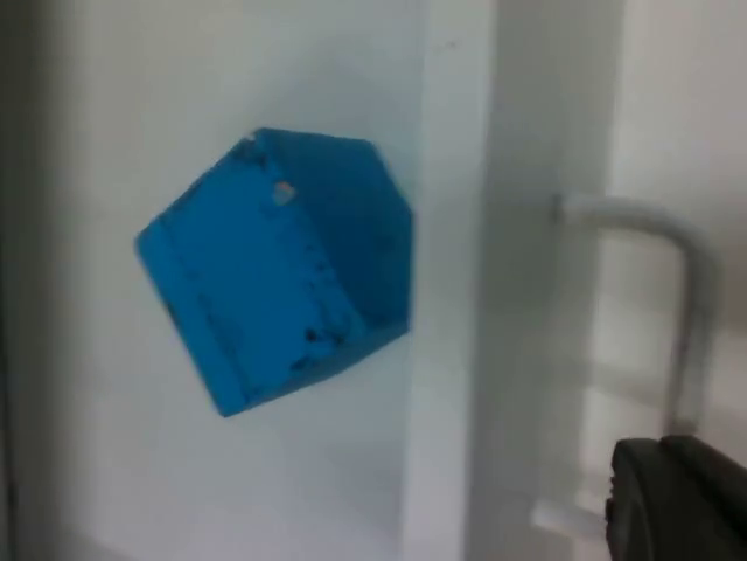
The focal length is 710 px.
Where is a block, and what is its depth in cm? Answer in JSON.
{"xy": [281, 267], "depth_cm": 15.8}
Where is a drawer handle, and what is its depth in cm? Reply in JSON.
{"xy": [697, 306], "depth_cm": 15.8}
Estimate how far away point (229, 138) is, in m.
0.254
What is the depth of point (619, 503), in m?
0.115
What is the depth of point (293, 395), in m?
0.247
